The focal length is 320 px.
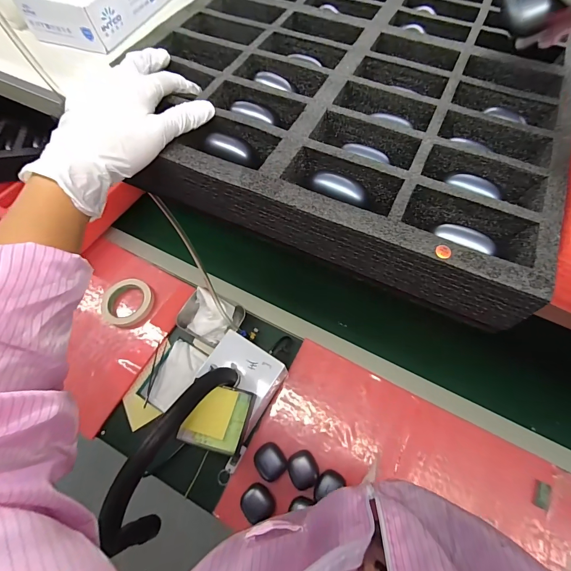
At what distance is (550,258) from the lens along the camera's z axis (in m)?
0.201

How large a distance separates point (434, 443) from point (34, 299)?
2.201ft

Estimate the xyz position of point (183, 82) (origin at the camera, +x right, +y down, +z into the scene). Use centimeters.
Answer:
(-9.7, -19.7, 30.5)

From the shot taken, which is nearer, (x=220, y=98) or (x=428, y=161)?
(x=428, y=161)

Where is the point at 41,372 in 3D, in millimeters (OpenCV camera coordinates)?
(-175, 60, 262)

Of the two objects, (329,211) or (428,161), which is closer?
(329,211)

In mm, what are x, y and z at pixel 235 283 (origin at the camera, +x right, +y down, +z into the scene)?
(-116, -10, 811)

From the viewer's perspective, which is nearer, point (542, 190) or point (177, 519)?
point (542, 190)

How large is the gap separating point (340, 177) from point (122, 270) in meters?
0.757

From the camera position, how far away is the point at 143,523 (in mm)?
591

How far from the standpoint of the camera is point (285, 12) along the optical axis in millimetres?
352

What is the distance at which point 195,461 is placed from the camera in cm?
67.2

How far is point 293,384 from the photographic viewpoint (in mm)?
715

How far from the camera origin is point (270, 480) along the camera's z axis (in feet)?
2.093

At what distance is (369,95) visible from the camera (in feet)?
0.974

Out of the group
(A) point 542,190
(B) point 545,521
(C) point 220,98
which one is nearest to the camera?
(A) point 542,190

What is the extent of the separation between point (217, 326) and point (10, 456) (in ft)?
1.672

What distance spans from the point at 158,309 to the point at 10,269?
2.009ft

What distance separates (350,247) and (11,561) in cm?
26.0

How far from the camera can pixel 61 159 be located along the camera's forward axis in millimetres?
243

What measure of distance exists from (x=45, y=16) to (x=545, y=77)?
649 millimetres

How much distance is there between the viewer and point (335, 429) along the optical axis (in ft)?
2.180

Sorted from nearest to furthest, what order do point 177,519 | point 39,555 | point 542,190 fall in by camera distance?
1. point 39,555
2. point 542,190
3. point 177,519
